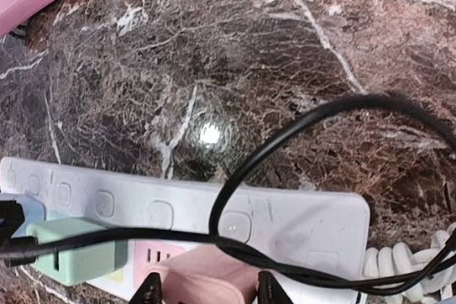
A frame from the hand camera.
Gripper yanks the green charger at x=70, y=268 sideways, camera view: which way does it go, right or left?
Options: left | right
right
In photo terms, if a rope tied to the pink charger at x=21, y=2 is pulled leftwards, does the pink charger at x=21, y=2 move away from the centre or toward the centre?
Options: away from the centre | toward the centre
away from the centre
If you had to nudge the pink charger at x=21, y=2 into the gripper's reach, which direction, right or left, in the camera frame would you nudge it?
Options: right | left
right
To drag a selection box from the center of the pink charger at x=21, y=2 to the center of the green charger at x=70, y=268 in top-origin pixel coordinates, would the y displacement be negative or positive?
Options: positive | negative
positive
